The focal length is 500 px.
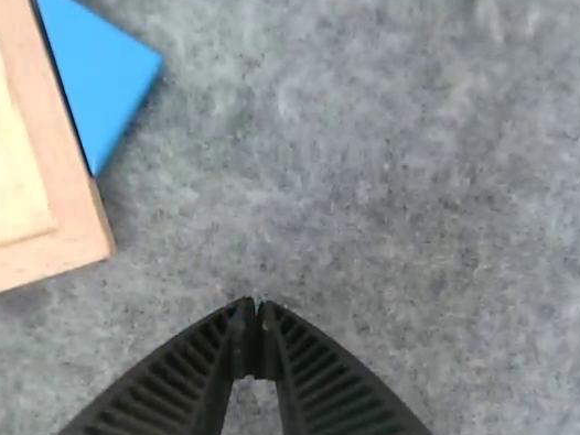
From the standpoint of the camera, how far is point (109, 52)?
0.124 m

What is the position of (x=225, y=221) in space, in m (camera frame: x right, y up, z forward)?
(-0.017, -0.001, 0.134)

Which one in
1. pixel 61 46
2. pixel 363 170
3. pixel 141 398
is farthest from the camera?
pixel 363 170

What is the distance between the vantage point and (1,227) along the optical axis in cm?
12.1

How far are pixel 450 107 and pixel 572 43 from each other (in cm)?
4.6

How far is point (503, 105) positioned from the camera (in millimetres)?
152

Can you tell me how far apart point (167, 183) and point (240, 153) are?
0.070ft

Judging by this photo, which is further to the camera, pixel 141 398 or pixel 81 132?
pixel 81 132

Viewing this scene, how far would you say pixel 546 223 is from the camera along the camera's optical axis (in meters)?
0.154

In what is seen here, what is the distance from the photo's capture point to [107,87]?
4.85 inches

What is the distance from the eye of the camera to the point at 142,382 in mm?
94

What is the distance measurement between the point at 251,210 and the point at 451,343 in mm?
70

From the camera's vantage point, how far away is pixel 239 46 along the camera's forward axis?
0.137 m

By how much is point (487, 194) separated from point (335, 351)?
7.4 cm

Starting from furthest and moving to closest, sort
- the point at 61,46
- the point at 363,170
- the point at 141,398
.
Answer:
the point at 363,170, the point at 61,46, the point at 141,398

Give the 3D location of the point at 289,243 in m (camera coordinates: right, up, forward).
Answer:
(0.000, -0.007, 0.137)

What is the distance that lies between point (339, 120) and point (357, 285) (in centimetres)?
4.7

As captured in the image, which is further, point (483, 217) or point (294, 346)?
point (483, 217)

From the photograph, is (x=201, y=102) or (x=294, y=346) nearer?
(x=294, y=346)

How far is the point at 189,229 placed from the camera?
0.434ft

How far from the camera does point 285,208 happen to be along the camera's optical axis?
5.41 inches

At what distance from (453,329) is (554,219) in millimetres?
46

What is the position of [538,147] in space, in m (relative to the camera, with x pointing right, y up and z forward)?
(0.075, 0.021, 0.154)
